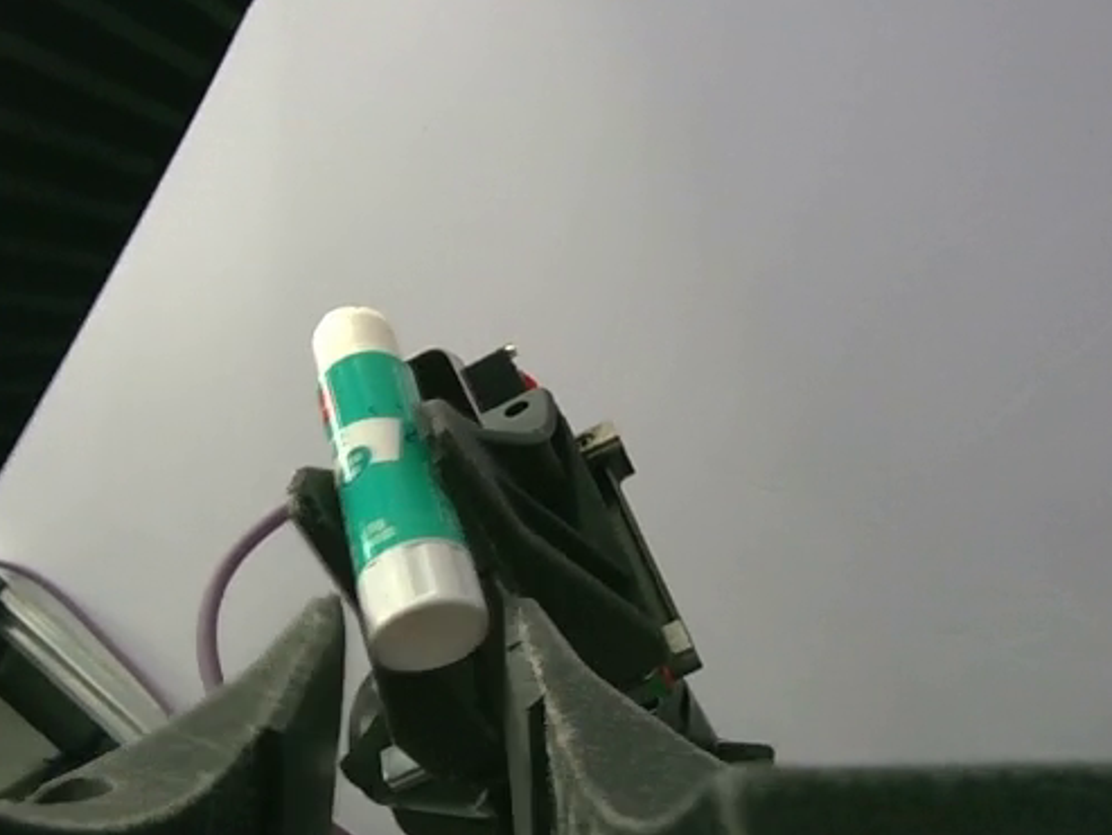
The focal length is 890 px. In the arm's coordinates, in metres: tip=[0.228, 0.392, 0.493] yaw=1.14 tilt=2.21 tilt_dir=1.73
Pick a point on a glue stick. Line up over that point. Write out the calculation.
Glue stick: at (420, 594)
Going straight down, the gripper lands at: (430, 621)
Gap right in the image ~ 0.001 m
Gap up in the image ~ -0.015 m, after correcting for the viewing angle (in raw pixels, the point is above the landing spot)
Image right, in the arm's axes = (cos(yaw), sin(yaw)) = (cos(1.14), sin(1.14)) = (0.418, 0.909)
Image up, in the arm's axes = (-sin(yaw), cos(yaw)) = (-0.909, 0.418)
Move = gap right * image right + gap up * image up = 0.001 * (0.418, 0.909) + (-0.015) * (-0.909, 0.418) = (0.014, -0.005) m
New position = tip + move = (0.228, 0.392) + (0.014, -0.005) = (0.242, 0.387) m
Length of the move = sqrt(0.014**2 + (-0.005)**2) = 0.015 m
Lined up already (within 0.02 m)? 0.015 < 0.02, so yes
